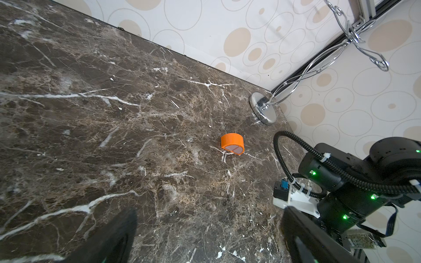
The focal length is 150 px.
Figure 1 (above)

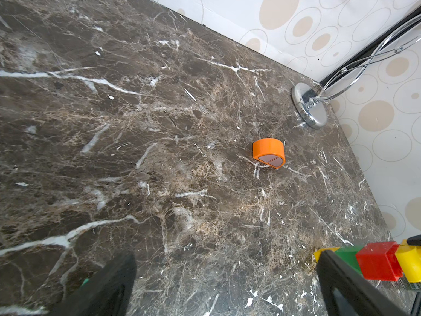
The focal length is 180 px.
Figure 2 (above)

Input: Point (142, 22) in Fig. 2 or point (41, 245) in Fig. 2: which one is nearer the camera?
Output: point (41, 245) in Fig. 2
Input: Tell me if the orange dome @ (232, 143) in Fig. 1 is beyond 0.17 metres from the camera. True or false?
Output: true
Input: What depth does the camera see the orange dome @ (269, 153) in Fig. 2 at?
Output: 0.317 metres
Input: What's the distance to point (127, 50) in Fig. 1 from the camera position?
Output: 0.342 metres
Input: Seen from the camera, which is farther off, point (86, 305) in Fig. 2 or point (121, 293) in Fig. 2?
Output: point (121, 293) in Fig. 2
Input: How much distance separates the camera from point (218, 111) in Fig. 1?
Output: 0.444 metres
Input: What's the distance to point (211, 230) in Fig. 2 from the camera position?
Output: 0.242 metres
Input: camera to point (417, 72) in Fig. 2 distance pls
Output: 0.534 metres
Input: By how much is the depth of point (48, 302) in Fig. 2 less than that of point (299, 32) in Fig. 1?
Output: 0.422 metres
